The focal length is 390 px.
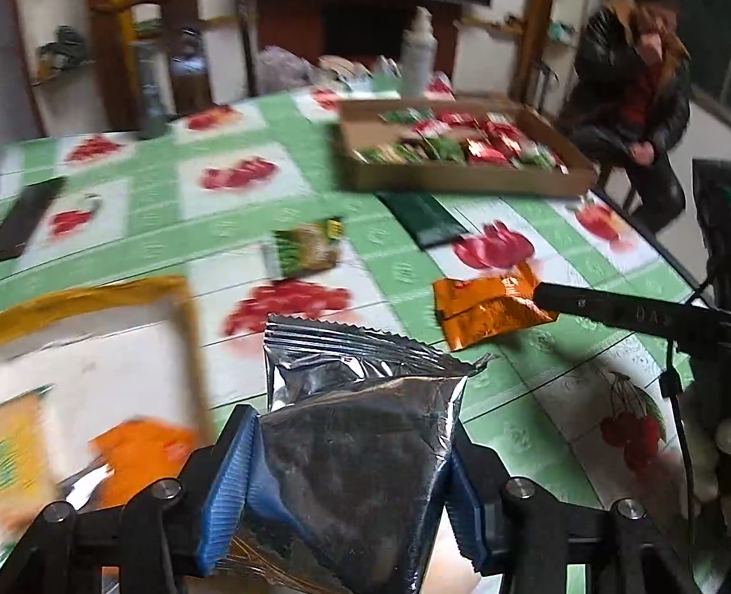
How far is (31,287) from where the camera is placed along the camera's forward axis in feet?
0.872

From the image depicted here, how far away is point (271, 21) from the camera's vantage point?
1.288 m

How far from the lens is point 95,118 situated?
1130 millimetres

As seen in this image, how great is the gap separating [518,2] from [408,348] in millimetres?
2575

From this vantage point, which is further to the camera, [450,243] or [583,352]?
[450,243]

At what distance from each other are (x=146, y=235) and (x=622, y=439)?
16.85 inches

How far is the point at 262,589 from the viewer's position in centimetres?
14.6

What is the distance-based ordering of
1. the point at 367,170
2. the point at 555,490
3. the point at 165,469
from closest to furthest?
1. the point at 165,469
2. the point at 555,490
3. the point at 367,170

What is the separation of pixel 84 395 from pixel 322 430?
0.202m

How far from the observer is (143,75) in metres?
0.420

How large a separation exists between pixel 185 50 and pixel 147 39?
0.453 meters

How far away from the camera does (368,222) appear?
1.165 feet

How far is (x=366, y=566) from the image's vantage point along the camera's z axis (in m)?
0.080

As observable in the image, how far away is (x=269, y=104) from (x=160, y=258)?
0.396 meters

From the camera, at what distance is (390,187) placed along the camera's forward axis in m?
0.392

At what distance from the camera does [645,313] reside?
15.2 centimetres

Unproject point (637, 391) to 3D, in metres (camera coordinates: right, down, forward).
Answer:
(0.214, 0.071, 0.246)

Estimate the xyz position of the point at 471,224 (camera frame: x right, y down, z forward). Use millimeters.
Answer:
(104, -71, 370)

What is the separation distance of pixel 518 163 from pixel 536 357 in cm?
27.1

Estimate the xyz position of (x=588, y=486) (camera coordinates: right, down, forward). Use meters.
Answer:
(0.142, 0.116, 0.195)

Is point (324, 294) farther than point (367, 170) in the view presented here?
No

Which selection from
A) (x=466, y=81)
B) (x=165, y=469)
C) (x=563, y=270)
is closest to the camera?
(x=165, y=469)

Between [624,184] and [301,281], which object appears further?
[624,184]
